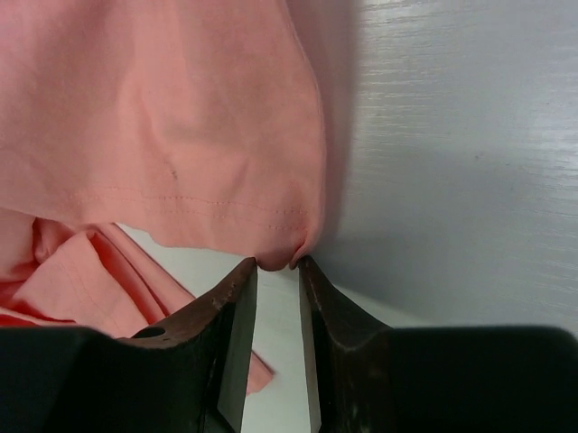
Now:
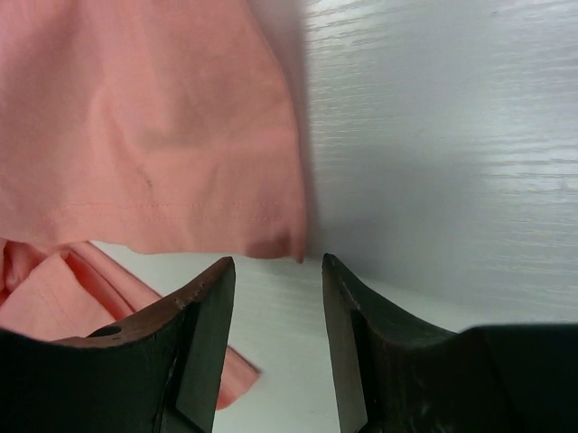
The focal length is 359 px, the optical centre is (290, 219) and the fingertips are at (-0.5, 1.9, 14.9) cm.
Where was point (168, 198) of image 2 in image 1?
[193, 192]
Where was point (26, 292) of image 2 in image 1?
[52, 267]
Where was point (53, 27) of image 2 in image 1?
[86, 5]
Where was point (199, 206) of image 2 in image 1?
[223, 204]
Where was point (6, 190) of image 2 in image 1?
[34, 168]
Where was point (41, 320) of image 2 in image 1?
[65, 297]
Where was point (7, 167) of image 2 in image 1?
[36, 145]
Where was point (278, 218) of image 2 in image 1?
[298, 226]
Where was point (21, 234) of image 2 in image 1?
[48, 212]
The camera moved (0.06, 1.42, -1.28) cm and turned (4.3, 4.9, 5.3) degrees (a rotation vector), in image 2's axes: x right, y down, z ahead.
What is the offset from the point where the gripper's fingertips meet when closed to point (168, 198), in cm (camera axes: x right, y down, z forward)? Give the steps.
Same point in image 1: (193, 192)
Lens distortion: small
With the camera's turn undone = (193, 192) rotated by (-4.3, -4.9, -5.3) degrees = (159, 229)
Disparity in y = 229 - 198 = 31 px
Pixels from centre = 229 - 219 = 10 px
Depth = (focal length * move down - pixels from centre * move ahead) / disparity = (359 * 1.42 - 10 * (-1.28)) / 31 = (509.78 - (-12.8)) / 31 = 522.58 / 31 = 16.9 cm
Right of the camera = (x - centre x) * depth / focal length = (168 - 290) * 16.9 / 359 = -5.7 cm
Down from the camera = (y - centre y) * depth / focal length = (198 - 219) * 16.9 / 359 = -1.0 cm
Offset = (right, down, depth) - fingertips = (-5.7, -1.0, 16.9) - (-0.5, 1.9, 14.9) = (-5.2, -2.9, 2.0) cm
Between the fingers? no
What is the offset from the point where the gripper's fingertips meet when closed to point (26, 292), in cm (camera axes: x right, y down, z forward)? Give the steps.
Same point in image 1: (52, 267)
Lens distortion: small
With the camera's turn undone = (52, 267) rotated by (-4.3, -4.9, -5.3) degrees = (8, 324)
Disparity in y = 324 - 292 = 32 px
Pixels from centre = 324 - 219 = 105 px
Depth = (focal length * move down - pixels from centre * move ahead) / disparity = (359 * 1.42 - 105 * (-1.28)) / 32 = (509.78 - (-134.4)) / 32 = 644.18 / 32 = 20.1 cm
Right of the camera ≈ -15.0 cm
Down from the camera ≈ 4.2 cm
Offset = (right, down, depth) - fingertips = (-15.0, 4.2, 20.1) - (-0.5, 1.9, 14.9) = (-14.5, 2.3, 5.2) cm
Between the fingers? no
